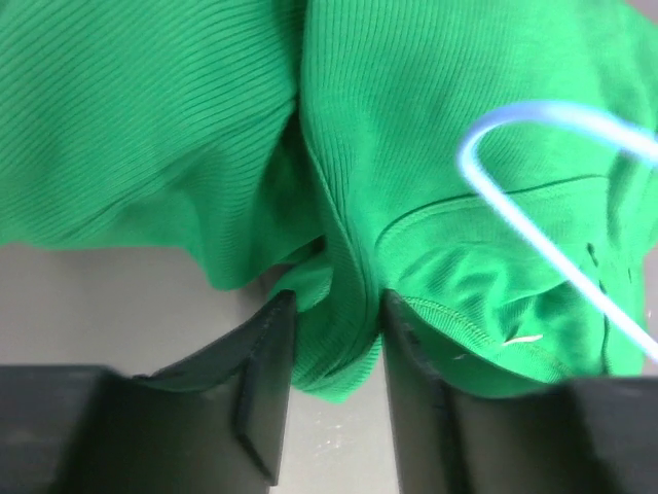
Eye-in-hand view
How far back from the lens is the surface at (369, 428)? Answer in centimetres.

About 21 cm.

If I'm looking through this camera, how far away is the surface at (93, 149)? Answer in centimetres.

About 10 cm.

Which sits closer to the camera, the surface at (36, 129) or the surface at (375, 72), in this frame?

The surface at (36, 129).

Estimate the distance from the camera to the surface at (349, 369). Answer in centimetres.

About 14 cm.

